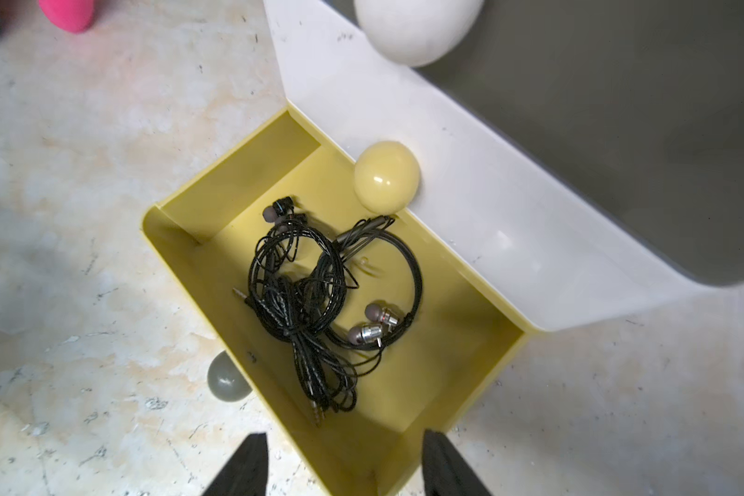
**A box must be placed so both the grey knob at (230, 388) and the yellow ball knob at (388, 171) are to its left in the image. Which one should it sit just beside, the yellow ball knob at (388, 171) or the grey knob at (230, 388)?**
the yellow ball knob

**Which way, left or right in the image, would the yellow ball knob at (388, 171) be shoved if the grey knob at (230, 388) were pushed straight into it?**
right

